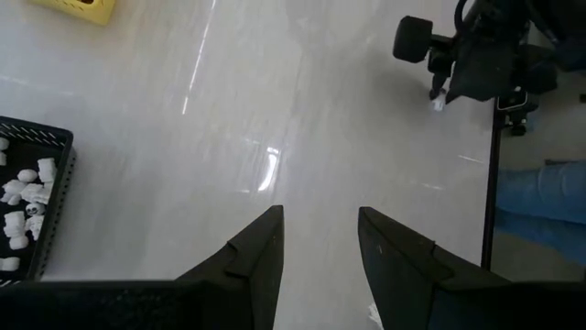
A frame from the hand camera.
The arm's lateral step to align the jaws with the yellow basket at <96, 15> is 8 in left.
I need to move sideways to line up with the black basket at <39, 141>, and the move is 10 in left.
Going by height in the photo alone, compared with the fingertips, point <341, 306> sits lower.
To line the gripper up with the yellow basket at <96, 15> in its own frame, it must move 4 in up.
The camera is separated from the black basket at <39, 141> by 11 in.
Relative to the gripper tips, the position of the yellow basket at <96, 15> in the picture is higher.
